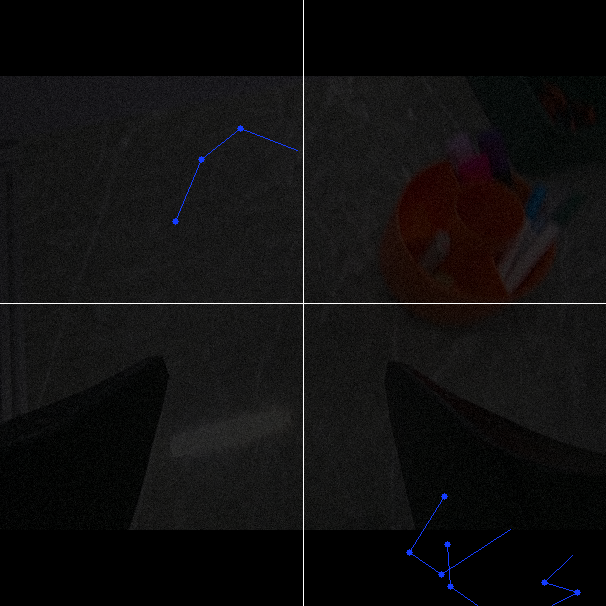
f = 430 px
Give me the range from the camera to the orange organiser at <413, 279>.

38.6 cm

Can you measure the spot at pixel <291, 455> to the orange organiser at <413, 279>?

20.2 cm

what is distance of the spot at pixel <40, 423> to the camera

8.3 cm

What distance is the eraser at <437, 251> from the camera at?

37.5 cm

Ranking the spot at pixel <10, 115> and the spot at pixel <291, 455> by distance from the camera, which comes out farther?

the spot at pixel <10, 115>

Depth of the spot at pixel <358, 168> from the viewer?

52.9 cm

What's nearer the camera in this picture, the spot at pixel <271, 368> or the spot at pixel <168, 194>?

the spot at pixel <271, 368>

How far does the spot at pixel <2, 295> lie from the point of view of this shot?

47.0 cm

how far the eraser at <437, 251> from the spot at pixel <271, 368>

19.6 cm

